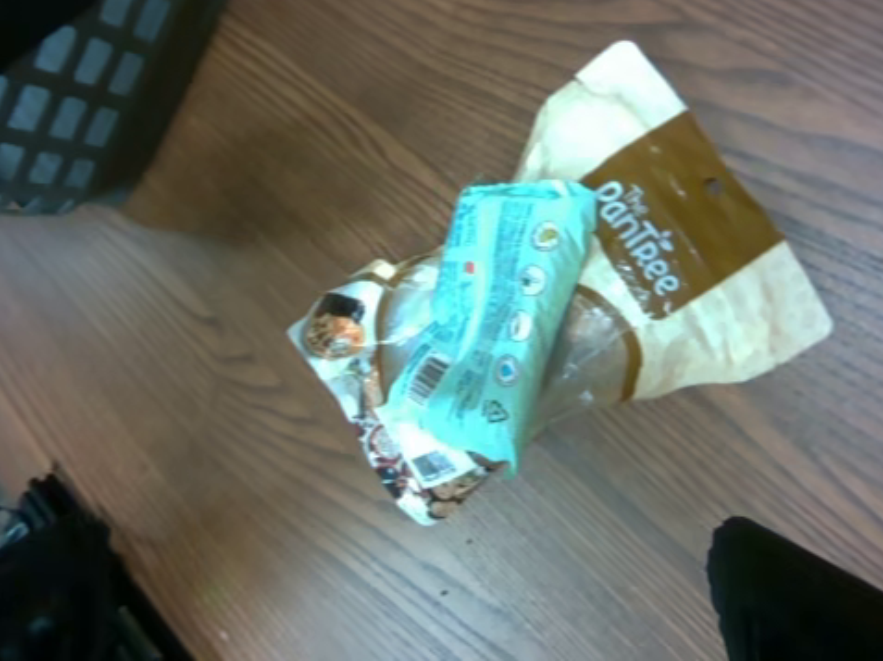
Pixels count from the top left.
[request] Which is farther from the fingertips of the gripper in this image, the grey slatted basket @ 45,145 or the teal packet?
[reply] The grey slatted basket.
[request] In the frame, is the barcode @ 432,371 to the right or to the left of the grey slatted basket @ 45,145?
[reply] Right.
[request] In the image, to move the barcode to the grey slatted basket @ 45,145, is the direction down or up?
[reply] Up.
